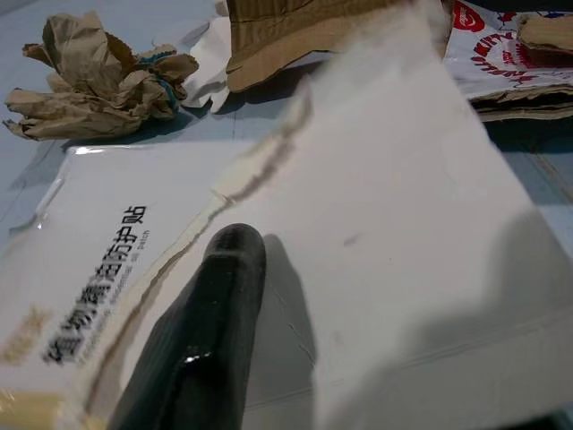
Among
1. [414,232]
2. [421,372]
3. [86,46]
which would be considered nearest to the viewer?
[421,372]

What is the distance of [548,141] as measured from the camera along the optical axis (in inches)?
4.85

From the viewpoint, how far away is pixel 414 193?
113mm

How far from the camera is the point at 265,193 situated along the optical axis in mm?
135

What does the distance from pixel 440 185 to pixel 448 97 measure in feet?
0.139

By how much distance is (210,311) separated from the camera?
2.58 inches

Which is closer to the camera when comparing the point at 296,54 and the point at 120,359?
the point at 120,359

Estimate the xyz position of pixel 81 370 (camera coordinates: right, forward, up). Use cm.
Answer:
(-5.2, 9.0, -3.8)

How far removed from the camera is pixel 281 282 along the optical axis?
105mm

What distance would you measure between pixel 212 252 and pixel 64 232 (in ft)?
0.241

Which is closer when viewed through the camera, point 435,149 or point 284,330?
point 284,330

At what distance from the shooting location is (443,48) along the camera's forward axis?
156 mm

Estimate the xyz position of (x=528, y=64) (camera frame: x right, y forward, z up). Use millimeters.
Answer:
(91, 139, 58)

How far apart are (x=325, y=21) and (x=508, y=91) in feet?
0.331

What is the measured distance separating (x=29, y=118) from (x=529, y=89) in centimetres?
20.6

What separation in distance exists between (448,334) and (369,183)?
0.054 m

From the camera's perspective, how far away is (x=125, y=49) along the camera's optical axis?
0.183 m

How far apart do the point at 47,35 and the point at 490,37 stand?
196 millimetres

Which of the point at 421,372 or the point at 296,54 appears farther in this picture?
the point at 296,54

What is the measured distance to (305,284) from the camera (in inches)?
4.04

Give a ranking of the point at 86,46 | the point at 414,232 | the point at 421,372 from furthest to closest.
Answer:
1. the point at 86,46
2. the point at 414,232
3. the point at 421,372

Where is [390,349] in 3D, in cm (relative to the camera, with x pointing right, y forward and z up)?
(2.4, 8.6, -3.2)

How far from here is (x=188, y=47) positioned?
254mm
